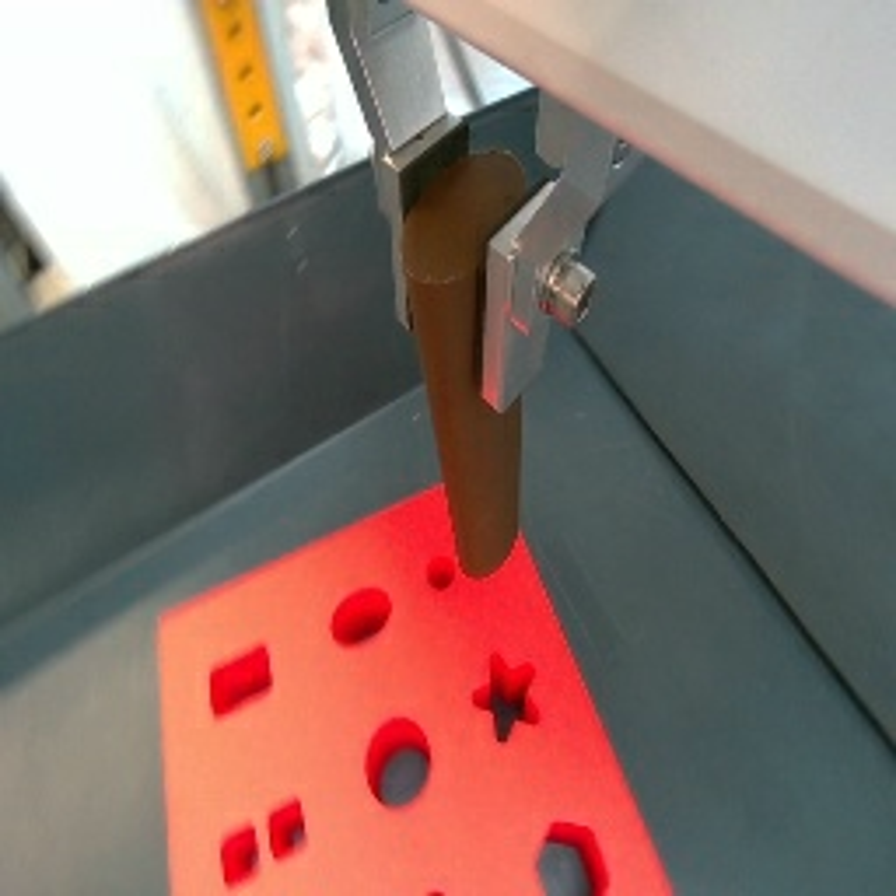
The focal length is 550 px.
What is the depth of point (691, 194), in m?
0.42
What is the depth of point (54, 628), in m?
0.39
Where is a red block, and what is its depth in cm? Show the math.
Position in the image: (295, 687)
Edges: (162, 693), (586, 693)
Apparent size = 586 − 162 = 424 px
True size ≈ 24.4 cm
Distance from the camera = focal length × true size / apparent size = 550 × 24.4 / 424 = 31.7 cm
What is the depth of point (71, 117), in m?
0.39
